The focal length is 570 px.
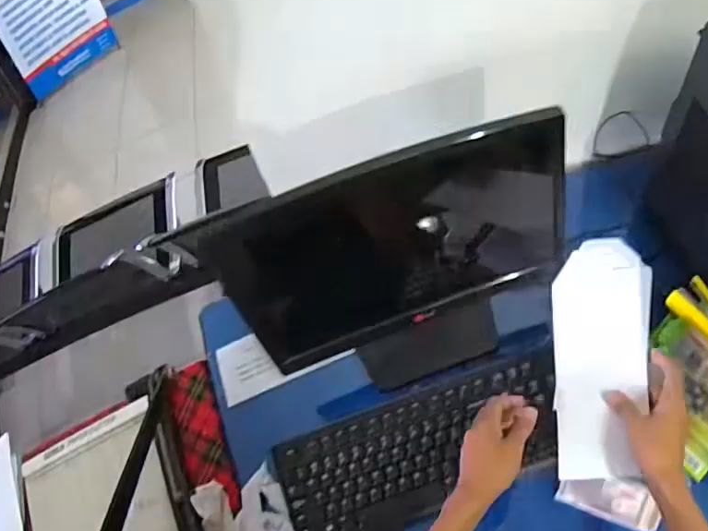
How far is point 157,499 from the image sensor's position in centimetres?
68.8

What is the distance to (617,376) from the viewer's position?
535 millimetres

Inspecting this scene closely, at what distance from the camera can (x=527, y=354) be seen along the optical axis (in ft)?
2.28

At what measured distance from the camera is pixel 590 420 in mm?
529

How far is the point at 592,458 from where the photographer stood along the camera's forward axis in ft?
1.69

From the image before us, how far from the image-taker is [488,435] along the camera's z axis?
50.7 centimetres

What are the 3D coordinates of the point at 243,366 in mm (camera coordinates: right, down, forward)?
(-159, 132, 781)

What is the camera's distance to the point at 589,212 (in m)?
0.91

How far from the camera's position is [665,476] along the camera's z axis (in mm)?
415

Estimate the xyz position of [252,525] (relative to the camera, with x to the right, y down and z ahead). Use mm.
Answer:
(-146, 314, 662)

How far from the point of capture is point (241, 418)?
2.482 feet
